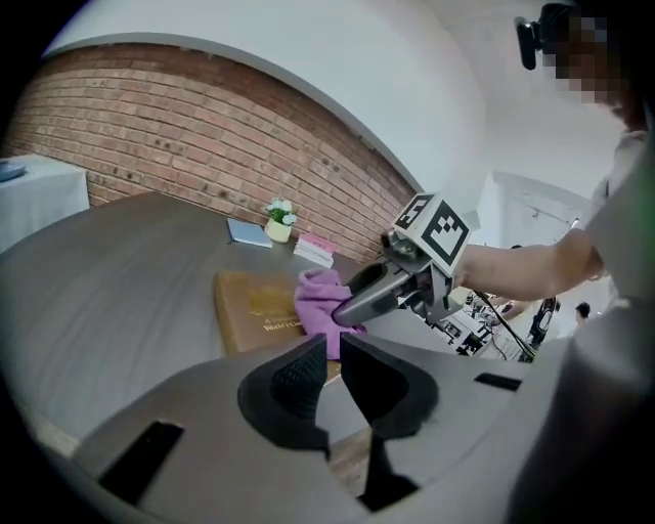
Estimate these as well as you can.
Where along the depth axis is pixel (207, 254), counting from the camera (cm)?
31.3
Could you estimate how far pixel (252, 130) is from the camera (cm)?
51.8
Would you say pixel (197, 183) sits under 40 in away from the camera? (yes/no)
yes
